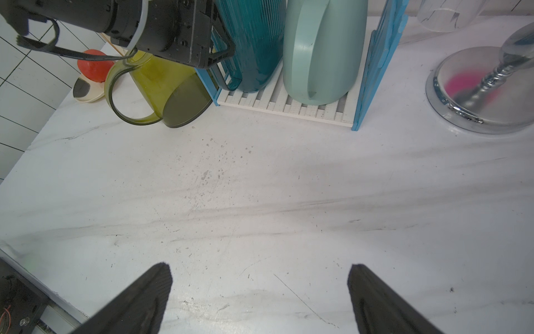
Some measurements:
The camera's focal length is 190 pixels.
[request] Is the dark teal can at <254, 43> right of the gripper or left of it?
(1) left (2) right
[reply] (1) left
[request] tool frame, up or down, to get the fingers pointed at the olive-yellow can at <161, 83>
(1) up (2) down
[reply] (1) up
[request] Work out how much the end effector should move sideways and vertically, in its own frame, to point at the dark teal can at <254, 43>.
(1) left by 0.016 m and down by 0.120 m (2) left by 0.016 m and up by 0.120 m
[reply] (2) left by 0.016 m and up by 0.120 m
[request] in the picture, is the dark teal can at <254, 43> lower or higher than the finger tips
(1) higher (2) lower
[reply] (1) higher
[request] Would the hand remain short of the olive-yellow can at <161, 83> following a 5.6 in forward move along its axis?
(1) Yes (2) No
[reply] (1) Yes
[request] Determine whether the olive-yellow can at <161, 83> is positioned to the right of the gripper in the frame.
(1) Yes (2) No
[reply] (2) No
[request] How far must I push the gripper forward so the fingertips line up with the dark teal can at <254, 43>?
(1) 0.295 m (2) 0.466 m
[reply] (1) 0.295 m
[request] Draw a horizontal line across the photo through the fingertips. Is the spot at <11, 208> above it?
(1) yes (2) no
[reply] (1) yes
